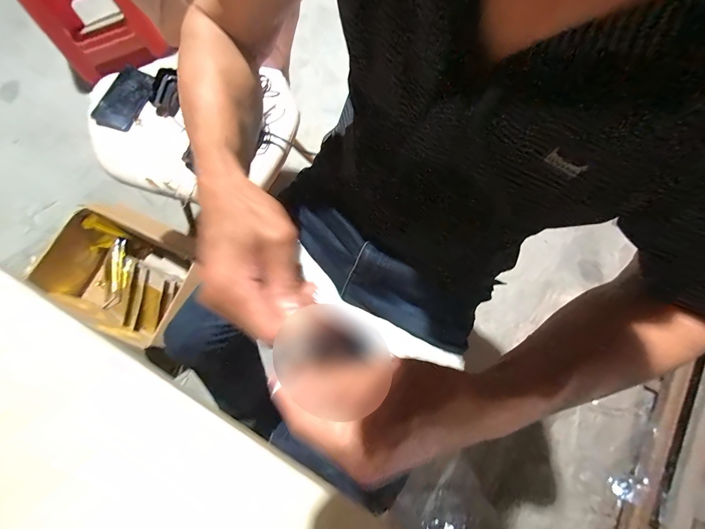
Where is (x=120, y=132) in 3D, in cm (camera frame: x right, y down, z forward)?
(-51.7, -29.6, 67.1)

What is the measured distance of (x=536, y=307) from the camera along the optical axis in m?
1.09

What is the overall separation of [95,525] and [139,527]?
49mm

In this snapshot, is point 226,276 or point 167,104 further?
point 167,104

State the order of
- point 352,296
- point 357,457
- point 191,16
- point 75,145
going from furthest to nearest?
point 75,145 > point 352,296 > point 191,16 > point 357,457

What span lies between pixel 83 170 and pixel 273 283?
61.26 inches

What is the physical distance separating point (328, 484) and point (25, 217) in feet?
4.96

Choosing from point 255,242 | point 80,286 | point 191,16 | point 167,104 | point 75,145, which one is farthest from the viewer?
point 75,145

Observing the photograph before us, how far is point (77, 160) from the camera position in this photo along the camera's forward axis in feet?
4.08

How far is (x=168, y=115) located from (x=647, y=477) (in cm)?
167.0

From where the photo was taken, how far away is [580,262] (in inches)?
44.71

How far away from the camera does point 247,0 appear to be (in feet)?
0.90

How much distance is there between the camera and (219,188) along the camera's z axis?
22.3cm

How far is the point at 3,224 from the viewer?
105.0 centimetres

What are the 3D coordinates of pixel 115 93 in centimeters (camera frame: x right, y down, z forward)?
(-53.2, -38.3, 67.4)

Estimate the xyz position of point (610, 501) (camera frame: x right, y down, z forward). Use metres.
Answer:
(0.853, 0.783, 0.993)

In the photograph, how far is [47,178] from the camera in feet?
3.70

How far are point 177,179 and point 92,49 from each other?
40.10 inches

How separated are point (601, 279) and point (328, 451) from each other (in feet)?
4.31

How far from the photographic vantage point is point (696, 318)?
0.23 m

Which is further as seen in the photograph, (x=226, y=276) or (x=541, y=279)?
(x=541, y=279)

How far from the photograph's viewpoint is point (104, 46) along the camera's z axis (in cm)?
116.0

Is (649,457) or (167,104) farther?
(649,457)
